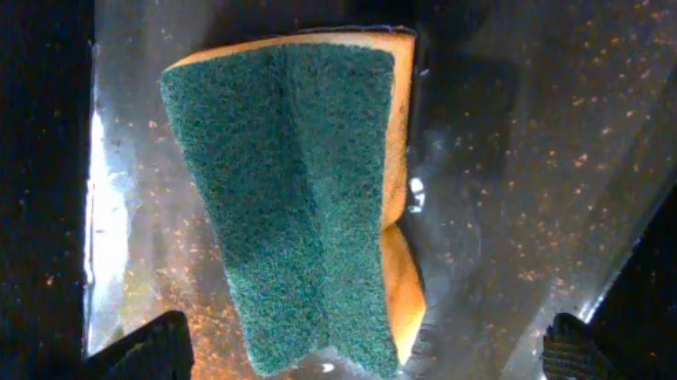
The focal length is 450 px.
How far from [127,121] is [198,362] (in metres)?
0.096

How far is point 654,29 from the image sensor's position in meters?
0.107

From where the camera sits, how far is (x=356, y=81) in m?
0.086

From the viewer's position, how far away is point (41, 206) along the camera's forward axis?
0.426 feet

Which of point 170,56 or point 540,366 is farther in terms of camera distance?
point 540,366

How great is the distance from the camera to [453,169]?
0.427 feet

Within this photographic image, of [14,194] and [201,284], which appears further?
[201,284]

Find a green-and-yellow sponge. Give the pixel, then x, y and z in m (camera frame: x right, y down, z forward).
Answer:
(309, 206), at (-0.007, 0.004, 0.107)

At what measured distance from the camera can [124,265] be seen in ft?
0.520

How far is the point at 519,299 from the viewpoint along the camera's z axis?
14.7cm

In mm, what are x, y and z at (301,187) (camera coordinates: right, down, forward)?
(-8, -1, 105)

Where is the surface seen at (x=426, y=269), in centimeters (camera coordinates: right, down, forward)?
(2.9, 2.6, 14.6)

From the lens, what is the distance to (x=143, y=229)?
0.497ft

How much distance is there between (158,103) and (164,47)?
0.65 inches

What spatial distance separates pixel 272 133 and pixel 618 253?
0.374 feet

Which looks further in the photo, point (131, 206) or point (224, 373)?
point (224, 373)

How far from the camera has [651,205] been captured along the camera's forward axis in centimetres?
12.7

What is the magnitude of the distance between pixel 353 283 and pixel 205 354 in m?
0.090
